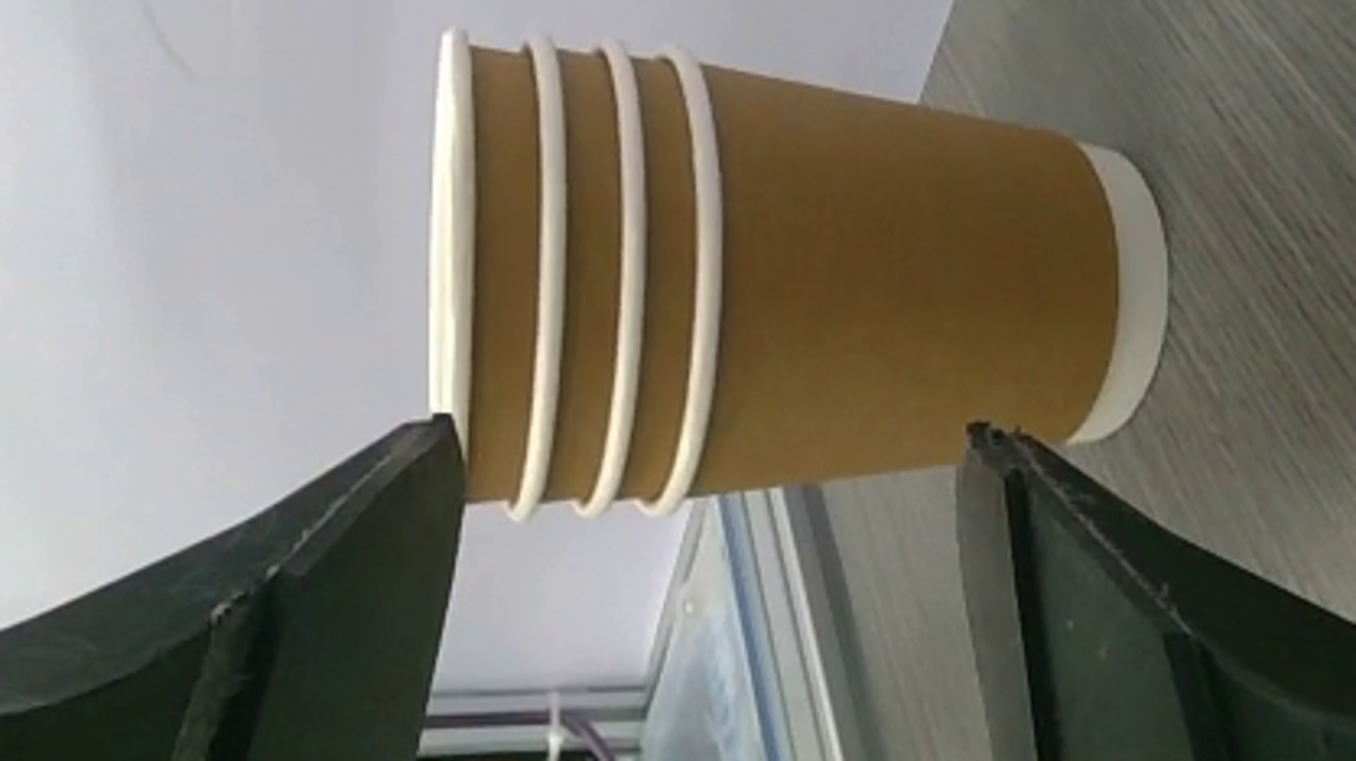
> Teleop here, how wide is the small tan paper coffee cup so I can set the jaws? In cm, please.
~7.0 cm
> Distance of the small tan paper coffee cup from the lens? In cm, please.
~19.6 cm
